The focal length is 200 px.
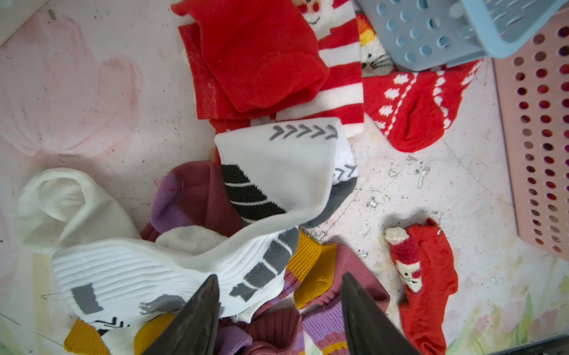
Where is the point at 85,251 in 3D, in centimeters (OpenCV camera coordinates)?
(-13.1, 5.0, 13.4)

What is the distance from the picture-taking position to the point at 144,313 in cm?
15.4

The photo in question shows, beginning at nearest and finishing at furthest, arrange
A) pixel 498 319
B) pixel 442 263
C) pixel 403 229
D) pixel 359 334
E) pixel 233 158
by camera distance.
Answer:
pixel 359 334, pixel 233 158, pixel 403 229, pixel 442 263, pixel 498 319

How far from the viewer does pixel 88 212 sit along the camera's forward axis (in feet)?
0.497

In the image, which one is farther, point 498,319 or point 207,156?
point 498,319

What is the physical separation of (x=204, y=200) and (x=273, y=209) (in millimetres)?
70

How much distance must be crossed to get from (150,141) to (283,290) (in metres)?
0.190

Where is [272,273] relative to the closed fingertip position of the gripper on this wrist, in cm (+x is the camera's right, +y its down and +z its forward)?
(-0.5, 1.0, 3.2)

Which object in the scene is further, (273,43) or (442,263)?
(442,263)

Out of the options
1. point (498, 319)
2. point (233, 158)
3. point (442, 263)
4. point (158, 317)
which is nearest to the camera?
point (233, 158)

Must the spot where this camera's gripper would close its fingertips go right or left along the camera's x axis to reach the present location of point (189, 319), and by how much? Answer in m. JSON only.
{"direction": "left", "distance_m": 0.031}

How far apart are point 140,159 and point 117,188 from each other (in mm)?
32

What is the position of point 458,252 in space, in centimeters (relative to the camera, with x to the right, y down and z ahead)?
(24.0, 10.0, 26.8)

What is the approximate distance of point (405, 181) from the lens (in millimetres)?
230

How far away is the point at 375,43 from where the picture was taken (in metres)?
0.187

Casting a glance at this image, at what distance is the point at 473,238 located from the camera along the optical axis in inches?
10.60

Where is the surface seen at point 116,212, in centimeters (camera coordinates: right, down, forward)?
(-13.5, 3.0, 16.4)

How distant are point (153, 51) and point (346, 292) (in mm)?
205

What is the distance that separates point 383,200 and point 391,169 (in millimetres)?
34

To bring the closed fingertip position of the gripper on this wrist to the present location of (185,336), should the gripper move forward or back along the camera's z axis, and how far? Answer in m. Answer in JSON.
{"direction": "back", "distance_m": 0.032}

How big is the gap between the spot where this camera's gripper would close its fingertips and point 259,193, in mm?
59

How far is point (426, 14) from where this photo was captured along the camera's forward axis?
13.5 cm

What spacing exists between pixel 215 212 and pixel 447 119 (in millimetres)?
236

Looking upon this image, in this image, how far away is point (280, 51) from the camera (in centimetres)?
13.7

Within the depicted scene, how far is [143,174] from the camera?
176mm

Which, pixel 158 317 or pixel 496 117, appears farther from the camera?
pixel 496 117

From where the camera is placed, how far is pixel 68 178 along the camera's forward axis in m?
0.155
